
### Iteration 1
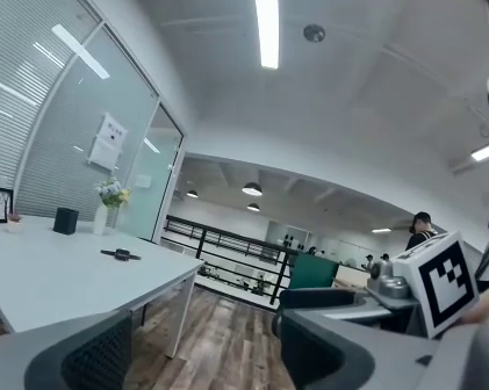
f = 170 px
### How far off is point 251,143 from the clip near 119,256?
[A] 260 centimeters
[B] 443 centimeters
A

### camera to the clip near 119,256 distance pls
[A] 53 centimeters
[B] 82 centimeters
A

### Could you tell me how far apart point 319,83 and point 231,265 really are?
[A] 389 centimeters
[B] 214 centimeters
A


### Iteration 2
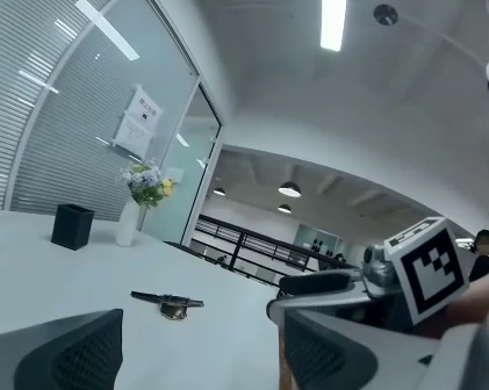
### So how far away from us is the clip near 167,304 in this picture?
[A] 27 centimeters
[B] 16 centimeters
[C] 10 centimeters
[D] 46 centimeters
A

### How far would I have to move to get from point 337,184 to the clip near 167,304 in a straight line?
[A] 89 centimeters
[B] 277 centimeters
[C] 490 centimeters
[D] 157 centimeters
C

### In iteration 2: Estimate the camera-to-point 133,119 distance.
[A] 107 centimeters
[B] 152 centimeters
A

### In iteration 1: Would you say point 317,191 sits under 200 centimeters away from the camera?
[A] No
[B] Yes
A

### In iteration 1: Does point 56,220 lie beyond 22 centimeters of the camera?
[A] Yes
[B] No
A

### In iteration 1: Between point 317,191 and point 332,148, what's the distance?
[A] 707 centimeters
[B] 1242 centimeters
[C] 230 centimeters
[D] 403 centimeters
C

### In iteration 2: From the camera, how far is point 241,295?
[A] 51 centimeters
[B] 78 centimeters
A

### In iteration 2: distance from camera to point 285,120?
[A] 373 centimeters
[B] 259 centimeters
B

